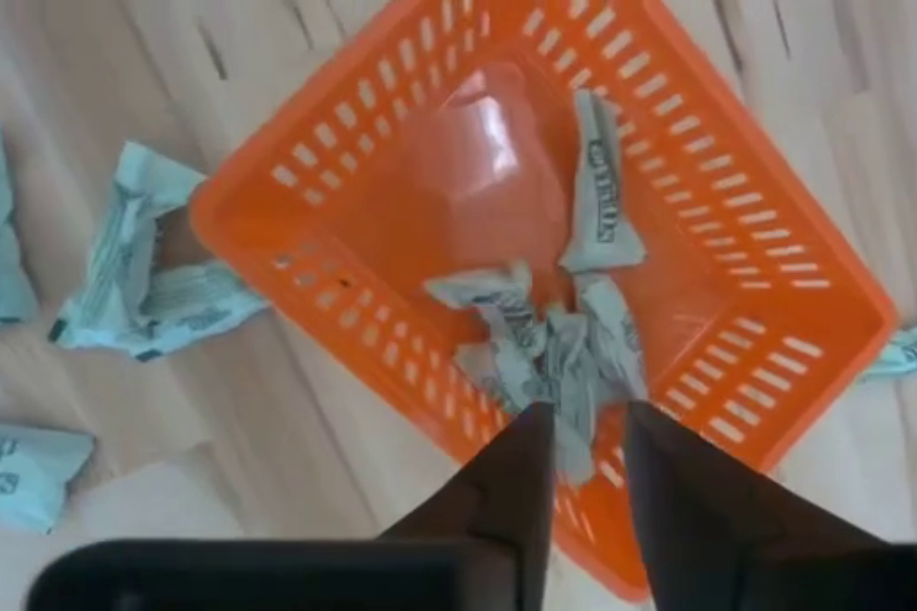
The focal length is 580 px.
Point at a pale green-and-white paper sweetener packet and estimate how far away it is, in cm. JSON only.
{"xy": [24, 460], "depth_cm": 16.5}
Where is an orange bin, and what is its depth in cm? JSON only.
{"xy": [396, 186], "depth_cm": 18.2}
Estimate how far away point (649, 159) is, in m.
0.184
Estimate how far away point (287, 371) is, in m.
0.186
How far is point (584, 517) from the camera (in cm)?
17.4
